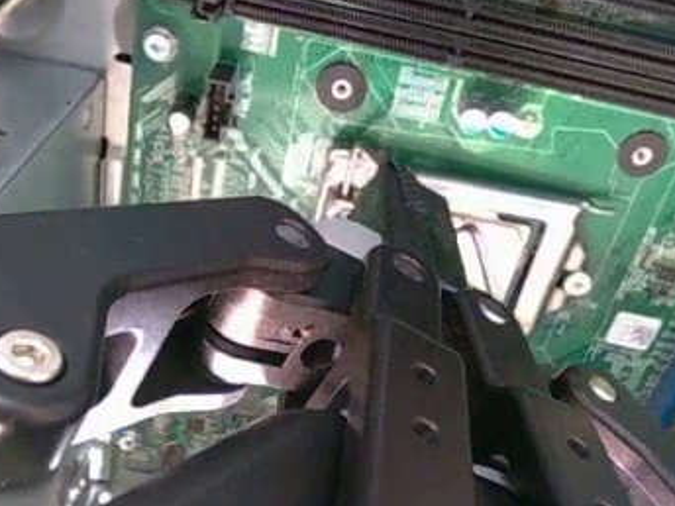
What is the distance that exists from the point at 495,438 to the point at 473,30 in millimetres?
101

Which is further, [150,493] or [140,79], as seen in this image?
[140,79]

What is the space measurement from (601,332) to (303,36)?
117mm

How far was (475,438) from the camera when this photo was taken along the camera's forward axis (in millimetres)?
109

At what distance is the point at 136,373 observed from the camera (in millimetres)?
101

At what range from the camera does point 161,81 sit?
0.187 m

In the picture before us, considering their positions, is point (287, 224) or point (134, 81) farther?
point (134, 81)

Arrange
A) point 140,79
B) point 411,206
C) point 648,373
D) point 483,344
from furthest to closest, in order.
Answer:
point 648,373
point 140,79
point 411,206
point 483,344

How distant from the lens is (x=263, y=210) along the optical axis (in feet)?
0.392

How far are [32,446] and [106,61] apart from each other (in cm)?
14.4

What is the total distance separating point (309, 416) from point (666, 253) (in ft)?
0.484

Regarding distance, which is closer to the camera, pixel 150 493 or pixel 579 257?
pixel 150 493

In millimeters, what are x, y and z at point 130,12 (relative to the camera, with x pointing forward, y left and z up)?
(187, 49, 57)

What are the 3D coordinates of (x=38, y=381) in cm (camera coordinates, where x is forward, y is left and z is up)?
(7.1, 2.7, -1.2)

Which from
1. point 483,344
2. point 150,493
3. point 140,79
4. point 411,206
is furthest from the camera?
point 140,79

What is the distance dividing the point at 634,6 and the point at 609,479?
4.48 inches

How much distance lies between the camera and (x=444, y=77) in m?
0.183

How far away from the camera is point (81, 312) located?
8.1 cm

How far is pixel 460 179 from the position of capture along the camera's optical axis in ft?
0.633

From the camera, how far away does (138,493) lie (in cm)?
7.2

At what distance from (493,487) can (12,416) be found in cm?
5.6

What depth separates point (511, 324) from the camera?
0.427 feet

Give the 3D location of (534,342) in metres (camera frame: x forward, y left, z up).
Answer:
(0.223, -0.057, -0.026)
